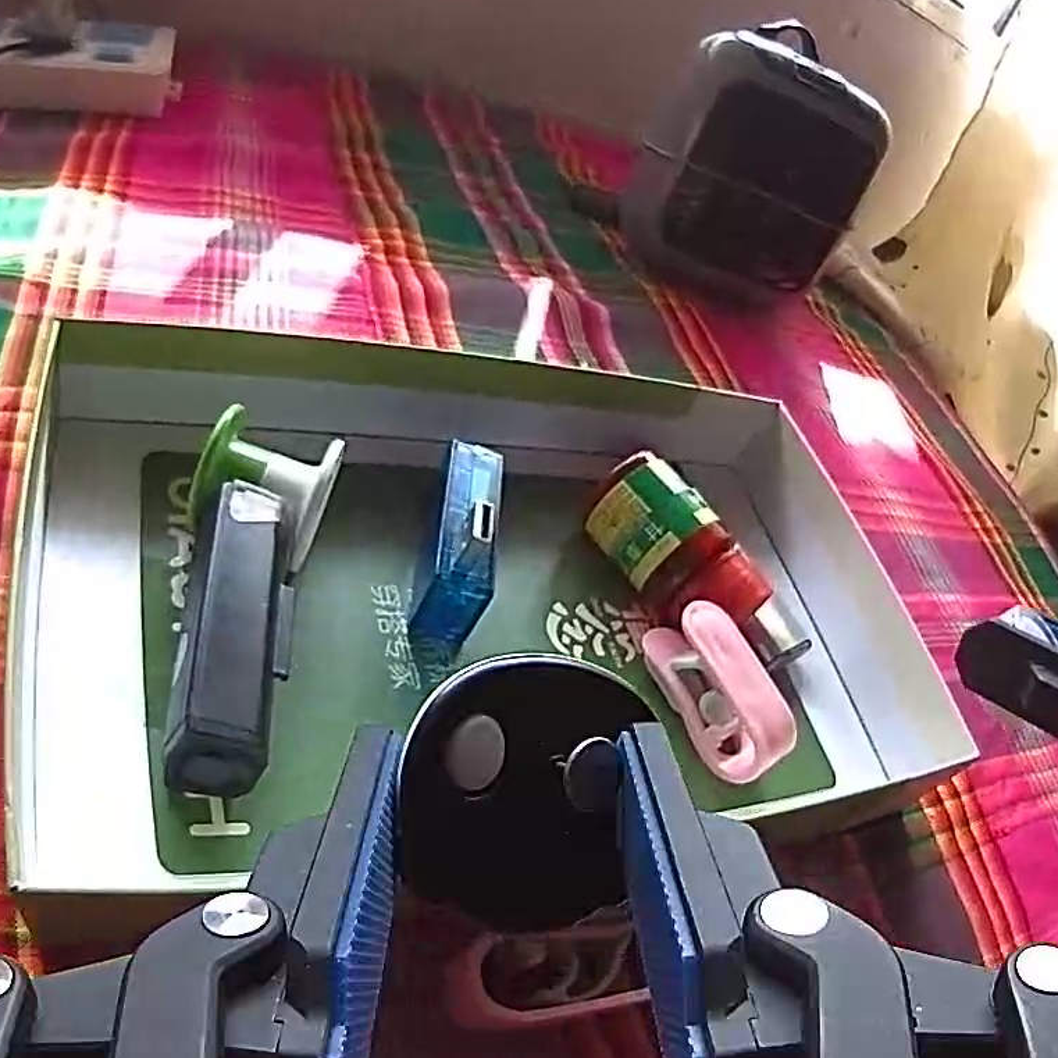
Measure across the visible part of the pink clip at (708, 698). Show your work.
True size ~ 2.6 cm
Edges: (680, 717), (760, 667)
Size in pixels = sqrt((760 - 680)**2 + (717 - 667)**2) = 94 px
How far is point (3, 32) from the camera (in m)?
0.323
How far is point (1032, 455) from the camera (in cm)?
55.4
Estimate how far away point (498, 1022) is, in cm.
14.6
